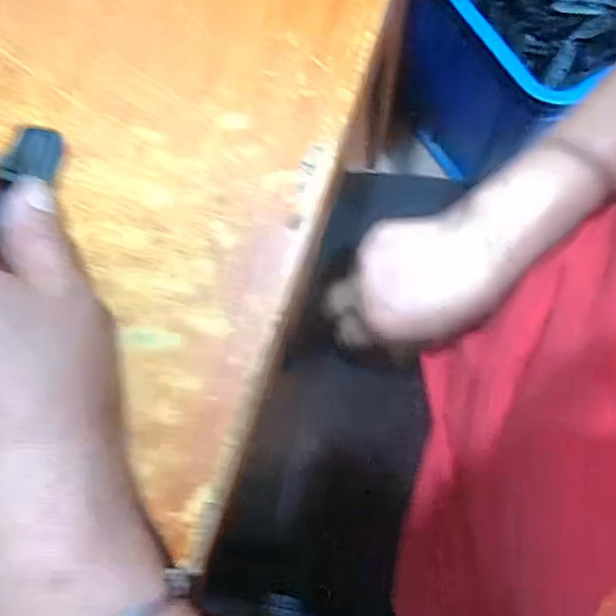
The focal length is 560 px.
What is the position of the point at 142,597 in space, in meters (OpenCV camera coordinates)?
(-0.051, 0.090, 0.180)

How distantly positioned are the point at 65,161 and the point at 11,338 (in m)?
0.105

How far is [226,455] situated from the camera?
0.228 m

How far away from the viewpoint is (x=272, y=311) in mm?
239

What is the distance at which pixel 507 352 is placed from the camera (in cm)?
31.5

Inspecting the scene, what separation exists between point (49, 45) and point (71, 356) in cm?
17.1

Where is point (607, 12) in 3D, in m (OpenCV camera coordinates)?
(0.421, -0.415, 0.745)

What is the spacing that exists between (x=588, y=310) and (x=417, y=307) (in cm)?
10.2

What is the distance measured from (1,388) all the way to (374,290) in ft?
0.681

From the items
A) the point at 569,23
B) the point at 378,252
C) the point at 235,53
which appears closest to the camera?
the point at 235,53

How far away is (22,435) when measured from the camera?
184 mm

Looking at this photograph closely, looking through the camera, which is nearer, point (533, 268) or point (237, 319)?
point (237, 319)

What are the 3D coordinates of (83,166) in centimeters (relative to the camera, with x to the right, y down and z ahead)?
(-10.1, -6.4, 26.2)

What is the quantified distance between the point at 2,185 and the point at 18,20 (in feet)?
0.347

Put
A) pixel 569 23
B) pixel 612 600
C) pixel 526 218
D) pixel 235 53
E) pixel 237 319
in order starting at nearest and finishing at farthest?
1. pixel 612 600
2. pixel 237 319
3. pixel 235 53
4. pixel 526 218
5. pixel 569 23

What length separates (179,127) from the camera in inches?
10.28

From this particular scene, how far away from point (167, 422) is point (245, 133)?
0.433ft

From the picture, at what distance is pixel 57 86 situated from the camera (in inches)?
10.77

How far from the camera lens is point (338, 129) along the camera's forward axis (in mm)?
255

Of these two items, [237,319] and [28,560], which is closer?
[28,560]

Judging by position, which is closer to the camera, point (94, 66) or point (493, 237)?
point (94, 66)

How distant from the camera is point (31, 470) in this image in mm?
182

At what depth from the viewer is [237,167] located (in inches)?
10.01
